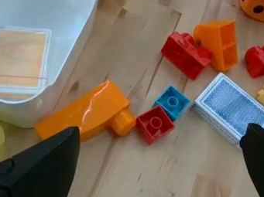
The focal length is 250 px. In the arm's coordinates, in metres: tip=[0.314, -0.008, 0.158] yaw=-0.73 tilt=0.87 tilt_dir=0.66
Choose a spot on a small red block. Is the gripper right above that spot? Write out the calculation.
Small red block: pixel (154, 124)
Spot straight below the gripper: (114, 189)
Error right in the picture ≈ 0.041 m
Error up in the picture ≈ 0.071 m
Picture right, in the arm's axes = (cos(yaw), sin(yaw)) = (cos(-0.73), sin(-0.73)) = (0.745, -0.667)
Picture up, in the arm's axes = (-sin(yaw), cos(yaw)) = (0.667, 0.745)
Move = error right * picture right + error up * picture up = 0.041 * (0.745, -0.667) + 0.071 * (0.667, 0.745) = (0.078, 0.026) m
Goal = tip + move = (0.314, -0.008) + (0.078, 0.026) = (0.392, 0.018) m
Length of the move = sqrt(0.078^2 + 0.026^2) = 0.082 m
Lined up (within 0.02 m)? 0.082 >= 0.02, so no
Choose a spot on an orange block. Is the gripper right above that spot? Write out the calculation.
Orange block: pixel (85, 112)
Spot straight below the gripper: (114, 189)
Error right in the picture ≈ -0.037 m
Error up in the picture ≈ 0.073 m
Picture right, in the arm's axes = (cos(yaw), sin(yaw)) = (cos(-0.73), sin(-0.73)) = (0.745, -0.667)
Picture up, in the arm's axes = (-sin(yaw), cos(yaw)) = (0.667, 0.745)
Move = error right * picture right + error up * picture up = -0.037 * (0.745, -0.667) + 0.073 * (0.667, 0.745) = (0.021, 0.079) m
Goal = tip + move = (0.314, -0.008) + (0.021, 0.079) = (0.335, 0.071) m
Length of the move = sqrt(0.021^2 + 0.079^2) = 0.082 m
Lined up (within 0.02 m)? 0.082 >= 0.02, so no
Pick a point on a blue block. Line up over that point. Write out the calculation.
Blue block: pixel (171, 101)
Spot straight below the gripper: (114, 189)
Error right in the picture ≈ 0.061 m
Error up in the picture ≈ 0.099 m
Picture right, in the arm's axes = (cos(yaw), sin(yaw)) = (cos(-0.73), sin(-0.73)) = (0.745, -0.667)
Picture up, in the arm's axes = (-sin(yaw), cos(yaw)) = (0.667, 0.745)
Move = error right * picture right + error up * picture up = 0.061 * (0.745, -0.667) + 0.099 * (0.667, 0.745) = (0.111, 0.033) m
Goal = tip + move = (0.314, -0.008) + (0.111, 0.033) = (0.425, 0.025) m
Length of the move = sqrt(0.111^2 + 0.033^2) = 0.116 m
Lined up before the move (within 0.02 m)? 0.116 >= 0.02, so no
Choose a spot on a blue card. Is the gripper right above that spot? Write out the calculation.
Blue card: pixel (234, 107)
Spot straight below the gripper: (114, 189)
Error right in the picture ≈ 0.144 m
Error up in the picture ≈ 0.100 m
Picture right, in the arm's axes = (cos(yaw), sin(yaw)) = (cos(-0.73), sin(-0.73)) = (0.745, -0.667)
Picture up, in the arm's axes = (-sin(yaw), cos(yaw)) = (0.667, 0.745)
Move = error right * picture right + error up * picture up = 0.144 * (0.745, -0.667) + 0.100 * (0.667, 0.745) = (0.174, -0.022) m
Goal = tip + move = (0.314, -0.008) + (0.174, -0.022) = (0.488, -0.030) m
Length of the move = sqrt(0.174^2 + (-0.022)^2) = 0.175 m
Lined up (within 0.02 m)? 0.175 >= 0.02, so no
